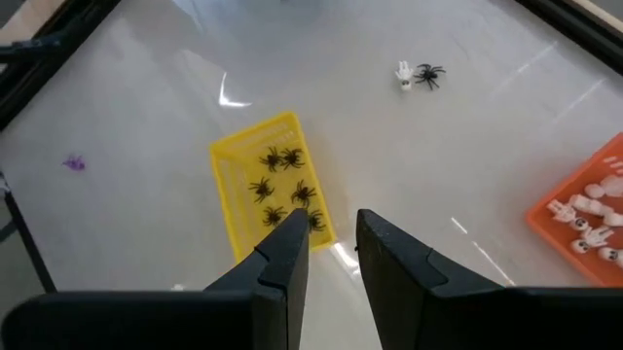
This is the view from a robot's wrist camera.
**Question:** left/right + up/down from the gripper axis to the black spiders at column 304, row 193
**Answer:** 17 millimetres to the left; 102 millimetres down.

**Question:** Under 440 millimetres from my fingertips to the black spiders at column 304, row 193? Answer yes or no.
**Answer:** Yes.

